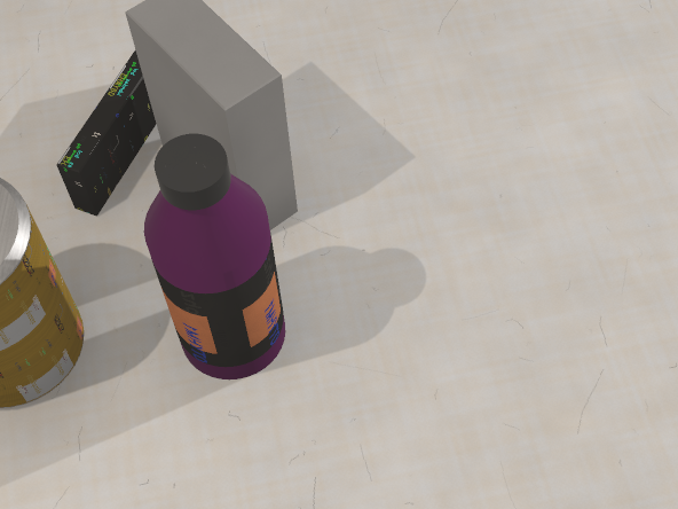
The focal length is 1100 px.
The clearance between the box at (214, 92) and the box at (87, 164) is 15 millimeters.
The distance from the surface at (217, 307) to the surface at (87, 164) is 140 millimeters.
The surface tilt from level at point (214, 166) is 0°.
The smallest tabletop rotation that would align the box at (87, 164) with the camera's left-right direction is 67°.
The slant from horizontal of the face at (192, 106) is 90°.
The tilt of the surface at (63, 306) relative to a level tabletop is 90°.
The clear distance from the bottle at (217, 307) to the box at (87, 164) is 82 millimeters.
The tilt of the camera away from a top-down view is 32°.
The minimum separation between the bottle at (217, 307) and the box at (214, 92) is 27 millimeters.
